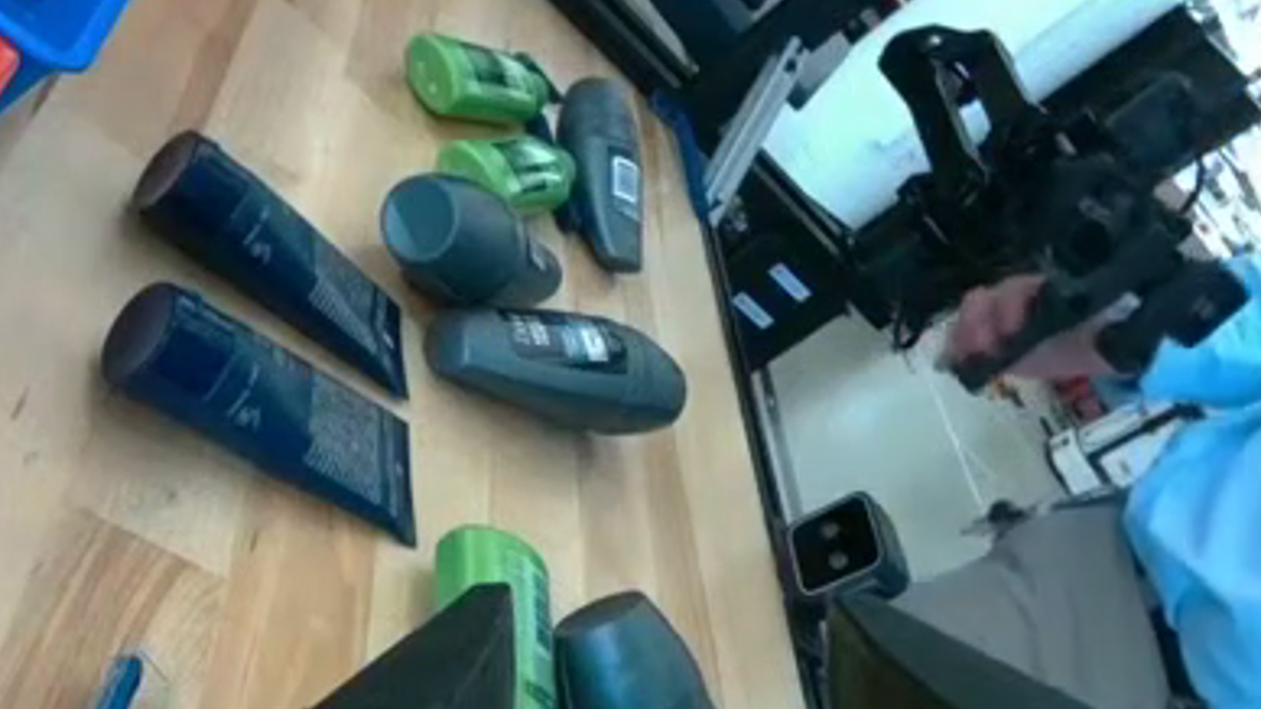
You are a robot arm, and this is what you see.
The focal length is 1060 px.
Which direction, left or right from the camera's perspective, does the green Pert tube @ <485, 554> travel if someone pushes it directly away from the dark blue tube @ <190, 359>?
Right
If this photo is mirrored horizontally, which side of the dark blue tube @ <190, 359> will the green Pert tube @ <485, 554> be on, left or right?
Left
